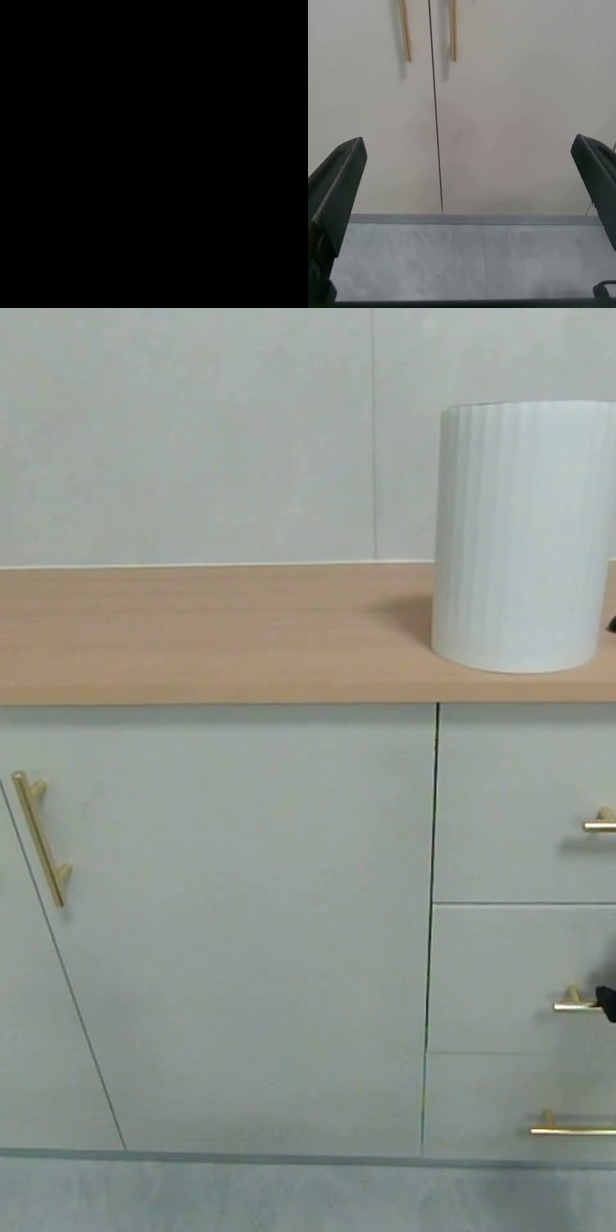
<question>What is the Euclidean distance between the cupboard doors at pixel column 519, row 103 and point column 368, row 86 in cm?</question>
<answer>30.9</answer>
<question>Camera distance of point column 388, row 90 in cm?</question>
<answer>55.7</answer>
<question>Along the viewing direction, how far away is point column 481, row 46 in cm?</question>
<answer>50.7</answer>
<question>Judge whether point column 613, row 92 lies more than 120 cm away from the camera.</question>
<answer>no</answer>
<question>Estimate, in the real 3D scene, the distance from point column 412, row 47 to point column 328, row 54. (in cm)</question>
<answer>16.2</answer>
